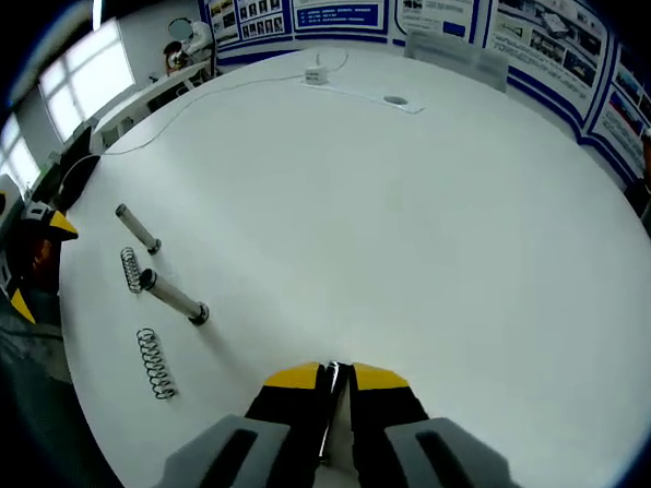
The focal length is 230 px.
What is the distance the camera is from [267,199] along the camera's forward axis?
0.197 meters

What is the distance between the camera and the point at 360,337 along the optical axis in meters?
0.128

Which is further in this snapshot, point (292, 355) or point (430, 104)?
point (430, 104)

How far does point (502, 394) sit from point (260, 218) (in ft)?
0.746

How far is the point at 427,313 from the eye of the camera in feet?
0.435

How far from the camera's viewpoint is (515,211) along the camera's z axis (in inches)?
7.02

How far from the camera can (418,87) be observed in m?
0.380

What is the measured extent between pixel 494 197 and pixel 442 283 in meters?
0.130

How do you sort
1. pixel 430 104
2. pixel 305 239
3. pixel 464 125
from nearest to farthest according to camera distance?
pixel 305 239 < pixel 464 125 < pixel 430 104

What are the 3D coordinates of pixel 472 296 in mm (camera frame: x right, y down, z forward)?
(103, 36, 135)

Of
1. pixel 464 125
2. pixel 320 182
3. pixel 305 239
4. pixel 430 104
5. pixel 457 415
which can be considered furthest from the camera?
pixel 430 104

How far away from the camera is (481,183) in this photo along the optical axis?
0.200 metres

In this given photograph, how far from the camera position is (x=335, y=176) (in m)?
0.209

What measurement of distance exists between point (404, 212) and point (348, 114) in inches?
7.64

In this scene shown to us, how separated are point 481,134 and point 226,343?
1.334ft

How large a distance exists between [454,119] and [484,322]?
322 millimetres

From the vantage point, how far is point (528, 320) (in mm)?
118

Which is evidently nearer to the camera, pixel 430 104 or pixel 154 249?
pixel 154 249

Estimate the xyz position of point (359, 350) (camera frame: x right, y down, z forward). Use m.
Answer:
(0.020, 0.062, 0.123)

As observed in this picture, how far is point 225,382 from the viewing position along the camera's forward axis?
0.114 metres

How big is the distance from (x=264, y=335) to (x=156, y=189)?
24.1cm

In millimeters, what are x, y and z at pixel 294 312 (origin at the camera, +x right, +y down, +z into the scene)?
(-20, 43, 139)

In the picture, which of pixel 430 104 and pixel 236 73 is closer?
pixel 430 104
